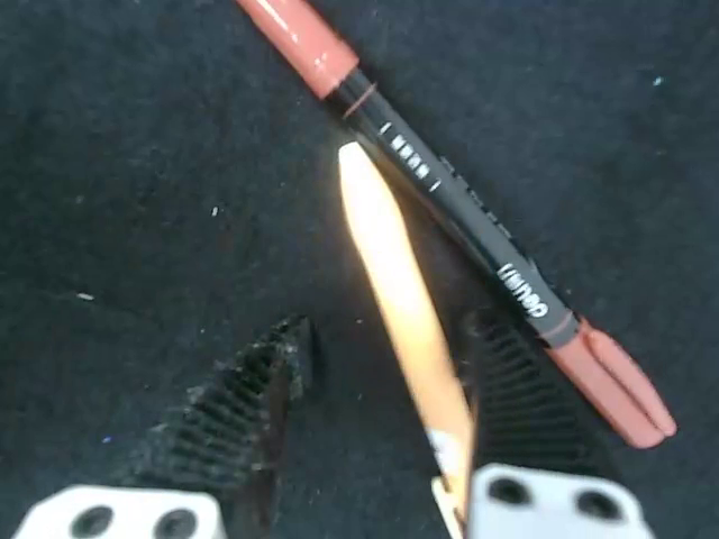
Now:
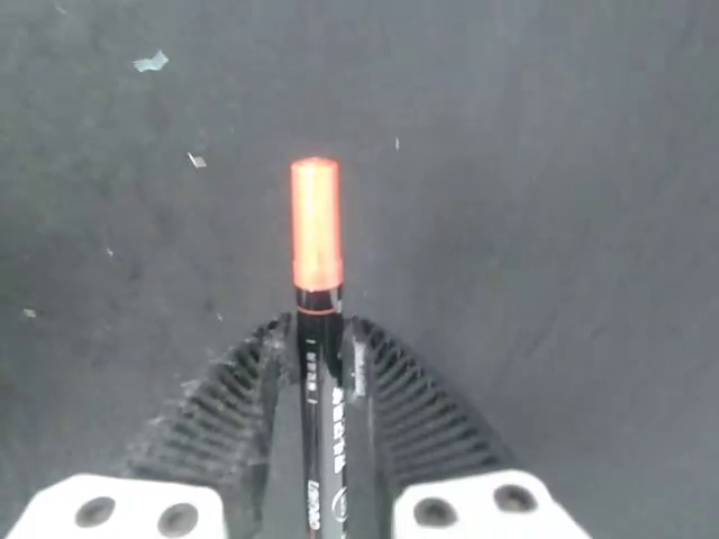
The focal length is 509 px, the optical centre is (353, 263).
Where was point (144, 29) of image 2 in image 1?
out of view
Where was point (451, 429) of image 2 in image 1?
on the gripper
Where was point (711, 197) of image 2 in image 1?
out of view
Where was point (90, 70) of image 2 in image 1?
out of view
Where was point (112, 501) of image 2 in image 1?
on the gripper
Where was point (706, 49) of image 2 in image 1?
out of view
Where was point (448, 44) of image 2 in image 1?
out of view
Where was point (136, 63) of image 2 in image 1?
out of view
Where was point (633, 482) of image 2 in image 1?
out of view
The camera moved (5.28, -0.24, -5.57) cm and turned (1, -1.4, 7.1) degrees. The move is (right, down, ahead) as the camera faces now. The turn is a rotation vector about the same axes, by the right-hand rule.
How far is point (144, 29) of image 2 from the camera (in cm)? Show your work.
In image 1: out of view, so can't triangulate
Estimated depth ≈ 15.3 cm
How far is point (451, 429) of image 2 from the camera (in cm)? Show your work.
In image 1: it moves with the camera, so can't triangulate
Estimated depth ≈ 9.2 cm
